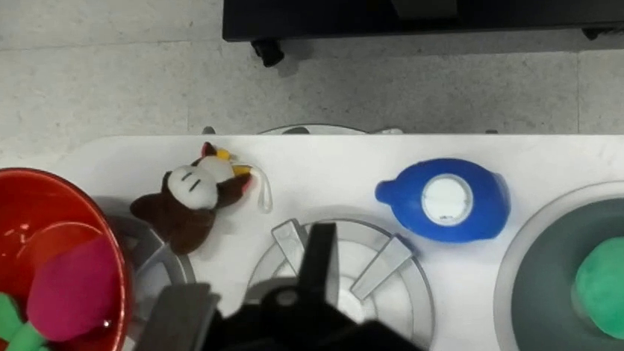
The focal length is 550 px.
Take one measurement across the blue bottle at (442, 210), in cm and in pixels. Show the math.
True size ≈ 4.4 cm
Opposite edges: (442, 158), (442, 241)
Size in the image = 241 − 158 = 83 px
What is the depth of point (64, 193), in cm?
36.3
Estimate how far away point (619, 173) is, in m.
0.359
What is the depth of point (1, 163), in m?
0.967
